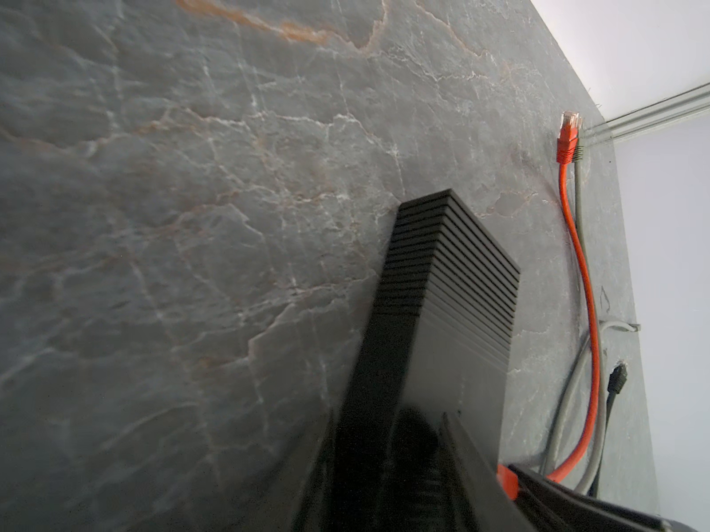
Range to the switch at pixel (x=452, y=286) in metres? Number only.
0.111
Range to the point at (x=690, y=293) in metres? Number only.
0.472
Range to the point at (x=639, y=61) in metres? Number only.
0.406
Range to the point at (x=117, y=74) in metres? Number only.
0.078
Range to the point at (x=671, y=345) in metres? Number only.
0.482
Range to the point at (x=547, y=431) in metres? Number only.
0.211
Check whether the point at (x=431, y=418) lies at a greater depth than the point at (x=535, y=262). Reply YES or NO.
NO.
